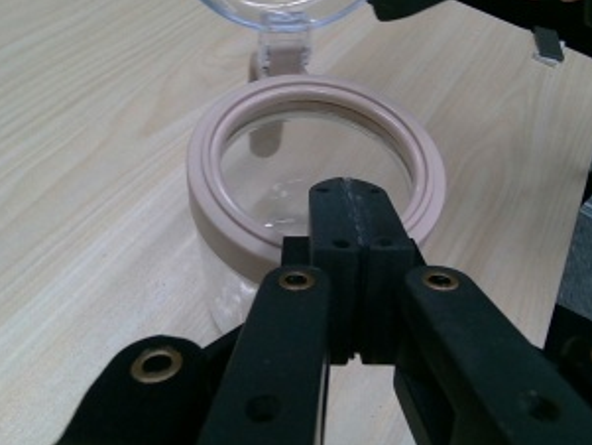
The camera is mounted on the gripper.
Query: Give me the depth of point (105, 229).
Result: About 22 cm from the camera.
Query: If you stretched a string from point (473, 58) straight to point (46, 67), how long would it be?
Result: Around 31 cm, point to point.
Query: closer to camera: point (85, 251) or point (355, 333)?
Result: Point (355, 333), it seems.
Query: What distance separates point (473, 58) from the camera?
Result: It's 34 cm away.
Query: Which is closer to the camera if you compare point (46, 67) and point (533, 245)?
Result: It's point (533, 245).
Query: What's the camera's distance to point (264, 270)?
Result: Point (264, 270) sits about 10 cm away.
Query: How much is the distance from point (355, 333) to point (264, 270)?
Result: Approximately 3 cm.
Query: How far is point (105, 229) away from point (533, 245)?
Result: Roughly 23 cm in a straight line.
